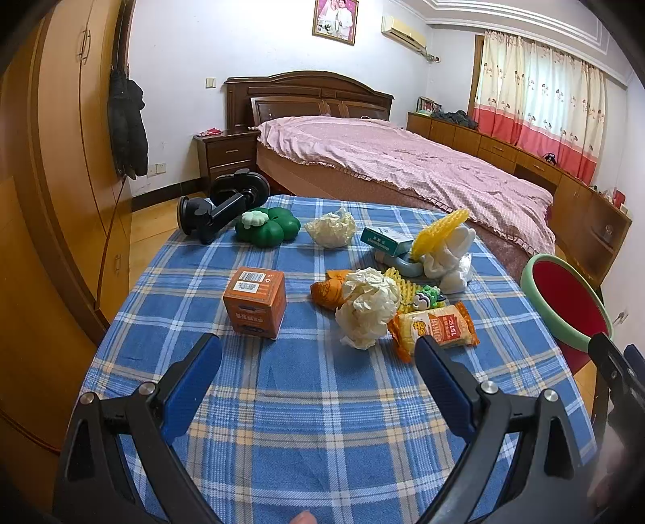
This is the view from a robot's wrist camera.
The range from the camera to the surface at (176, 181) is 175.6cm.
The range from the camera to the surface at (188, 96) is 140.4cm.
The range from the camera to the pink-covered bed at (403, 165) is 102.7cm.
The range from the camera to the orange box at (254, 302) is 19.5cm.
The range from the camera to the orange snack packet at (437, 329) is 20.9cm.
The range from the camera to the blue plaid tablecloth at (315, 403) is 17.5cm.
